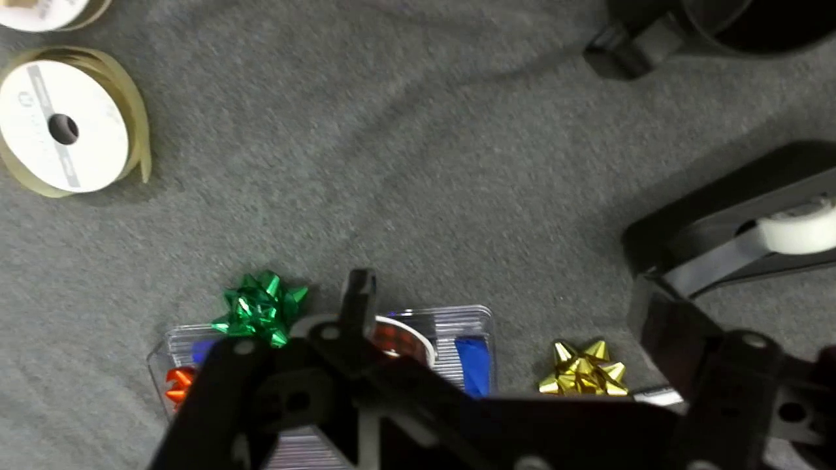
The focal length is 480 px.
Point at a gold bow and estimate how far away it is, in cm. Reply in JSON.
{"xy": [583, 372], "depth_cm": 35.5}
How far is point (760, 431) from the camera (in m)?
0.080
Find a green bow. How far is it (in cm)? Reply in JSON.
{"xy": [260, 309], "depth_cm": 33.8}
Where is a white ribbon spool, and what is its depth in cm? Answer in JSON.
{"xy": [98, 130], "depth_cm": 30.3}
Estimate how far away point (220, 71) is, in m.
0.306
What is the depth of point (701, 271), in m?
0.273
